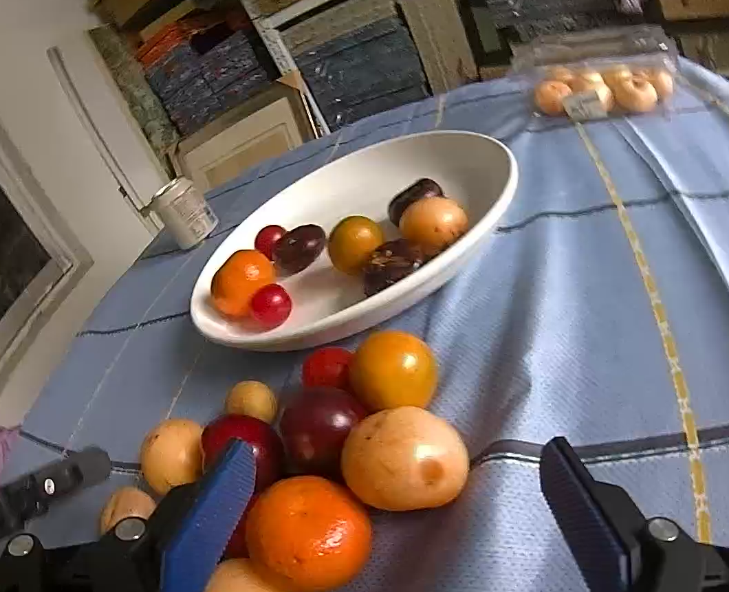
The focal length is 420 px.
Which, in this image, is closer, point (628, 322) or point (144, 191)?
point (628, 322)

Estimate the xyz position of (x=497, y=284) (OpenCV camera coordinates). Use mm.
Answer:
(73, -7, 225)

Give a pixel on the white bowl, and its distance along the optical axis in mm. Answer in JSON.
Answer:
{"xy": [472, 156], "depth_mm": 311}

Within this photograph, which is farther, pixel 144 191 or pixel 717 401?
pixel 144 191

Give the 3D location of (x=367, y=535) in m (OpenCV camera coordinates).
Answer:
(0.000, 0.083, 0.130)

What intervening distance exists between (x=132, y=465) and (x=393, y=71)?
1.335 m

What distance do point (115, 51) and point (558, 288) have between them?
189.0 centimetres

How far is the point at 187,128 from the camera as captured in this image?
1592 mm

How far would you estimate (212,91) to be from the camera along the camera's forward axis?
4.779 ft

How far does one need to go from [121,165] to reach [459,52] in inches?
50.23

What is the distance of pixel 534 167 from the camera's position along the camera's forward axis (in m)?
0.308

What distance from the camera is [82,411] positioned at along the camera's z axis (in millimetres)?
345

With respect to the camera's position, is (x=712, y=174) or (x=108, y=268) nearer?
(x=712, y=174)

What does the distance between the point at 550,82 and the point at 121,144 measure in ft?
5.157

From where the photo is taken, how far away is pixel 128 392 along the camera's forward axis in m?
0.324

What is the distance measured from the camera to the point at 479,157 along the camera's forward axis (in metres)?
0.303

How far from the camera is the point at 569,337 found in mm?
175

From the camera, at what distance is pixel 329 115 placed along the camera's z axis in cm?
139.3
